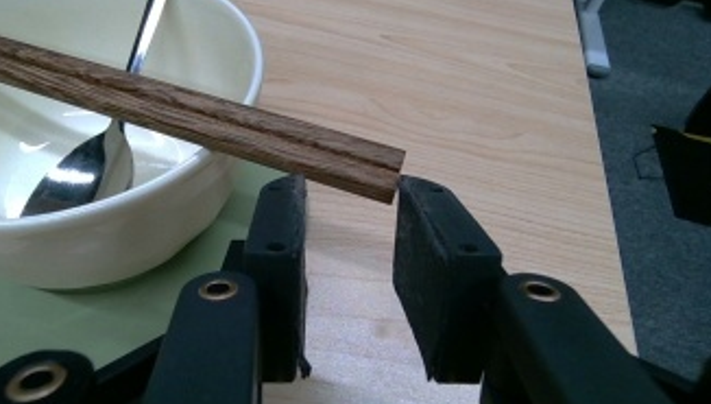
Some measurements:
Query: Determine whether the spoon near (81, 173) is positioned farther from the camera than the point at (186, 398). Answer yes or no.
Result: Yes
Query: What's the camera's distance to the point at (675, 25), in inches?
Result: Around 68.3 inches
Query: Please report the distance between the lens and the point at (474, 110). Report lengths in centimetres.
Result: Around 25.2 centimetres
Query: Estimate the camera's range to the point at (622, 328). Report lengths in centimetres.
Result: Around 18.0 centimetres
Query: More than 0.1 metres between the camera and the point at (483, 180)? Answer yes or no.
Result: Yes
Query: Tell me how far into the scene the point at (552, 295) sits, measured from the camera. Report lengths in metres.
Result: Around 0.074 metres
